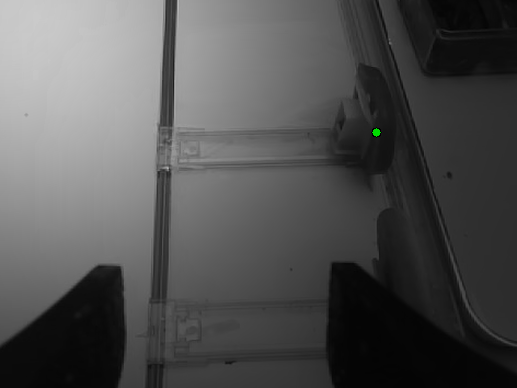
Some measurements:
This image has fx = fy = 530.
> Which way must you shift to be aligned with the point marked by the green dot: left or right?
right
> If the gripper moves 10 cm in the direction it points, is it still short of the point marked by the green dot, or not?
yes
